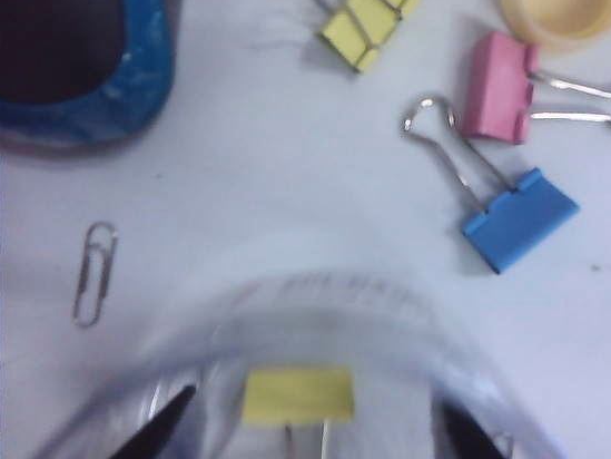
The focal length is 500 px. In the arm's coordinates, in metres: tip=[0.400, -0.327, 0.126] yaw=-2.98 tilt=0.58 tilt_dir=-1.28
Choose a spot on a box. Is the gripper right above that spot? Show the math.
Box: at (334, 309)
Going straight down, the gripper lands at: (341, 346)
Offset right in the picture ~ -0.002 m
Offset up in the picture ~ 0.010 m
Picture right, in the arm's axes = (cos(yaw), sin(yaw)) = (cos(-2.98), sin(-2.98)) = (-0.987, -0.161)
Picture up, in the arm's axes = (-sin(yaw), cos(yaw)) = (0.161, -0.987)
Move = offset right * picture right + offset up * picture up = -0.002 * (-0.987, -0.161) + 0.010 * (0.161, -0.987) = (0.004, -0.010) m
Target = tip + move = (0.400, -0.327) + (0.004, -0.010) = (0.404, -0.337) m
Distance to move = sqrt(0.004**2 + (-0.010)**2) = 0.011 m
Lined up (within 0.02 m)? 0.011 < 0.02, so yes
